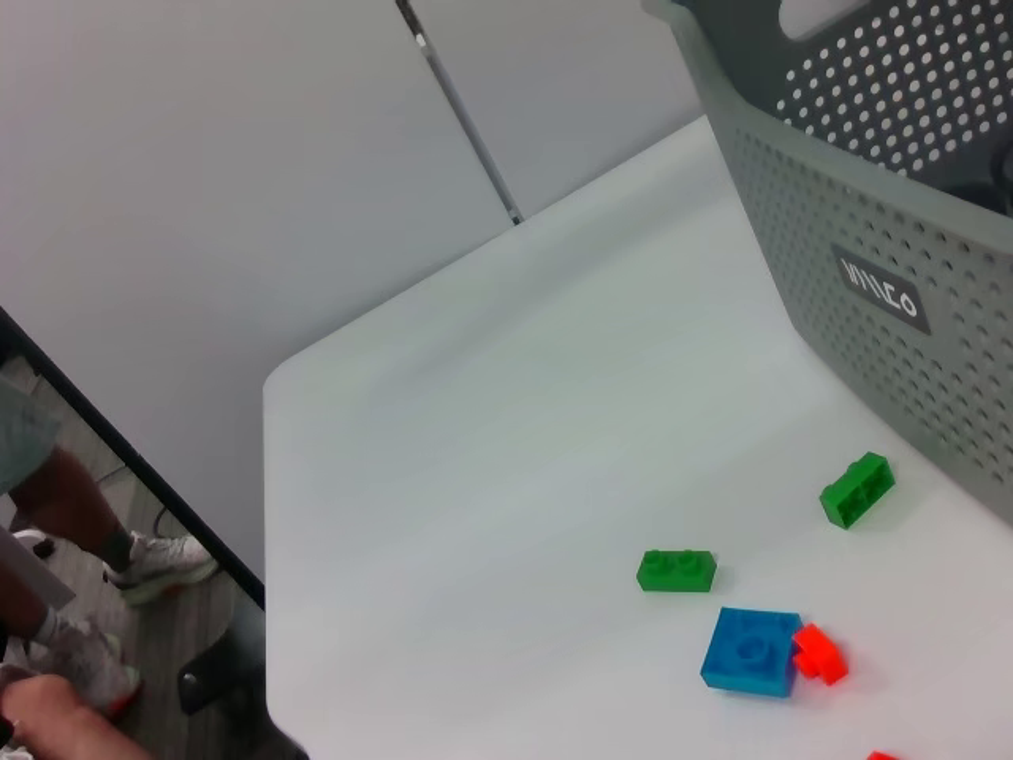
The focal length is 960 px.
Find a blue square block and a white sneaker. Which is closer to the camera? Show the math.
Blue square block: at (751, 649), depth: about 36.6 cm
White sneaker: at (163, 562), depth: about 200.7 cm
Comparison: 36.6 < 200.7
Answer: blue square block
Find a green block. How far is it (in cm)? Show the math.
Position in the image: (846, 499)
Edges: (827, 517), (886, 459)
Apparent span = sqrt((886 - 827)^2 + (517 - 459)^2) = 83 px
Real span: about 3.4 cm
Distance = focal length * real span / apparent span = 960 * 3.4 / 83 = 39.3 cm
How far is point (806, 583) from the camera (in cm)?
39.1
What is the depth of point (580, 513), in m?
0.488
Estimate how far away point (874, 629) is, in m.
0.362
